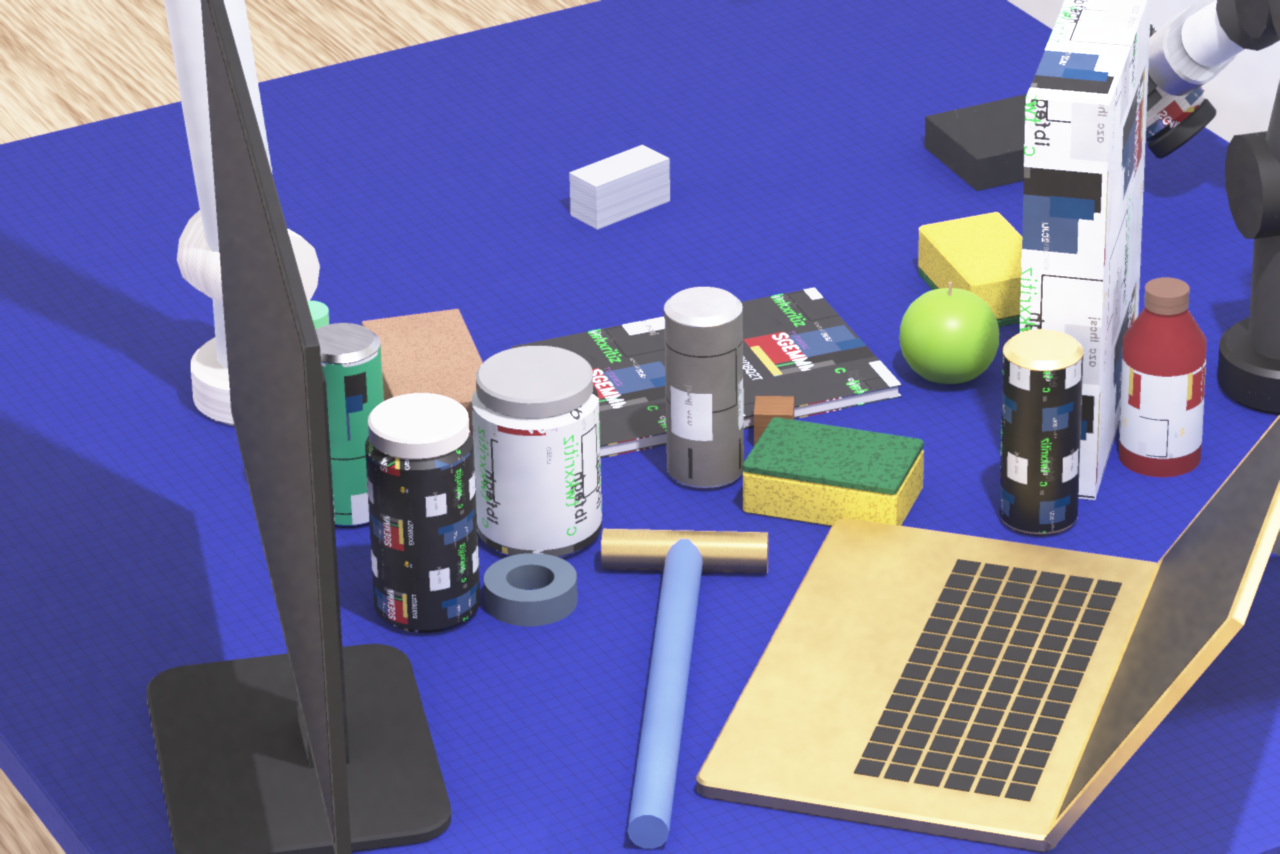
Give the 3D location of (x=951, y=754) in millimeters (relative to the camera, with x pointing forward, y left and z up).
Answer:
(2728, -192, -202)

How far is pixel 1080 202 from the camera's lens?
2909mm

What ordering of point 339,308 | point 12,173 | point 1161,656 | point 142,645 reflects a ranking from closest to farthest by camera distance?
point 1161,656, point 142,645, point 339,308, point 12,173

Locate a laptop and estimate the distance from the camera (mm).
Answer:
[986,670], 2809 mm

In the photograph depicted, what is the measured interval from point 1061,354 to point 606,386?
14.98 inches

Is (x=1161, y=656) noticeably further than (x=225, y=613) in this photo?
No

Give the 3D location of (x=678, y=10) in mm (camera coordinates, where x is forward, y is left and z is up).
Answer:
(3743, -33, 353)

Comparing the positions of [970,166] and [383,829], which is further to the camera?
[970,166]

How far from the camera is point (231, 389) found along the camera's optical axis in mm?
2902

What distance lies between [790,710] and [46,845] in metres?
1.62

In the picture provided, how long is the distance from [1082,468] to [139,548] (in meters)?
0.64

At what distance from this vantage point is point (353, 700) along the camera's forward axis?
9.179 feet

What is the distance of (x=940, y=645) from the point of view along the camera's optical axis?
9.303ft

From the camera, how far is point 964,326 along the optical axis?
10.250 ft

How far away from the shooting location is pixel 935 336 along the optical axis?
3125 millimetres

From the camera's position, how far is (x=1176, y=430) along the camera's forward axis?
3.02 m

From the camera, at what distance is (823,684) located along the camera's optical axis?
2800mm

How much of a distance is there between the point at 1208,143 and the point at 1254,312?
411 mm
